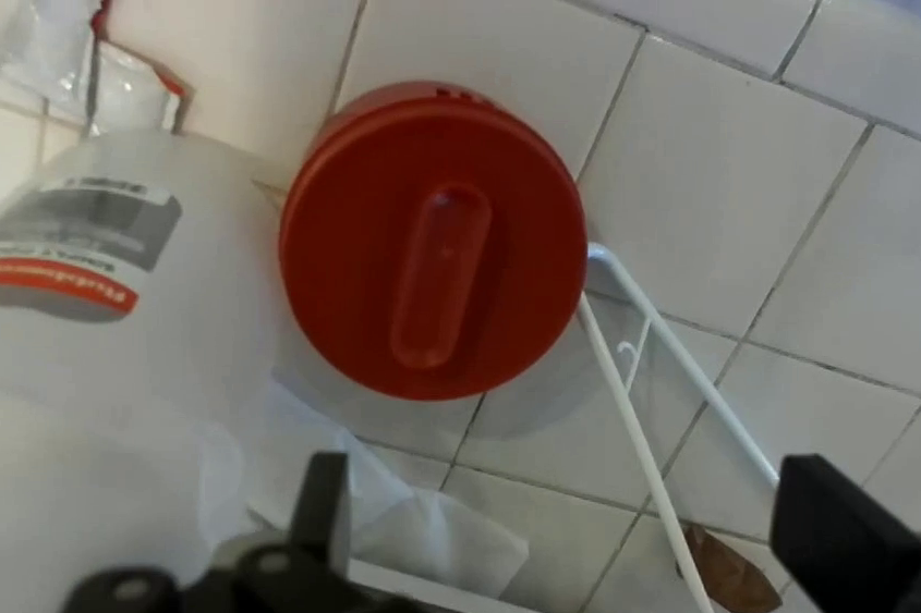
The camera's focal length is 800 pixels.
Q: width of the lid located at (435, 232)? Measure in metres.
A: 0.114 m
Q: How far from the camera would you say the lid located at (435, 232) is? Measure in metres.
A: 0.293 m
